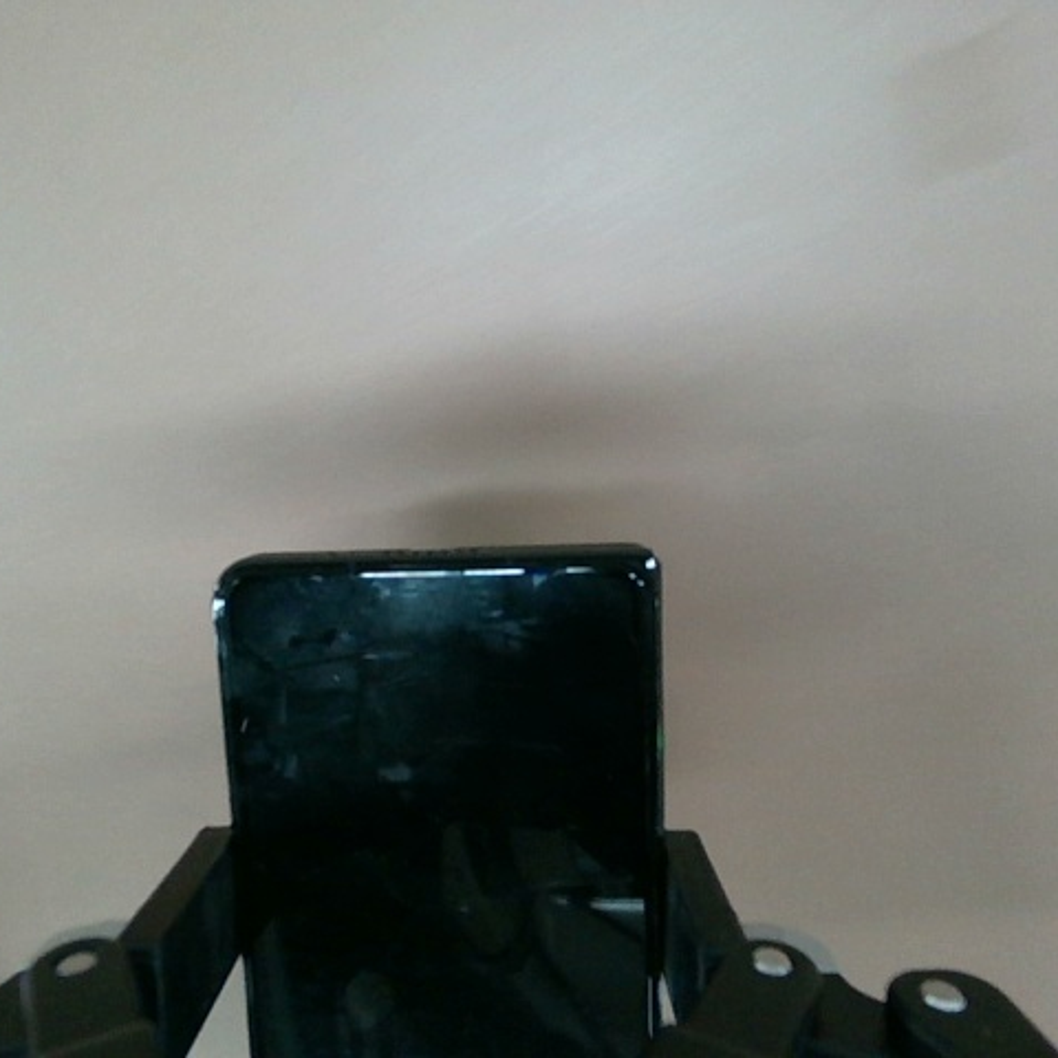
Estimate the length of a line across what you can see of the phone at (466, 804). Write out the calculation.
Real span ≈ 6.7 cm
Endpoints: (234, 809), (659, 800)
Span in the image = √((659 - 234)² + (809 - 800)²) = 425 px
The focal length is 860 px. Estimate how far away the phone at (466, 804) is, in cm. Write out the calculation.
Depth = focal length × real span / span in the image = 860 × 6.7 / 425 = 13.6 cm
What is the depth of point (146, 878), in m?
0.285
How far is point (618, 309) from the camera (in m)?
0.223
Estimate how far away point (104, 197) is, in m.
0.223
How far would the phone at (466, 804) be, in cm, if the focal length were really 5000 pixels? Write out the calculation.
Depth = focal length × real span / span in the image = 5000 × 6.7 / 425 = 78.8 cm
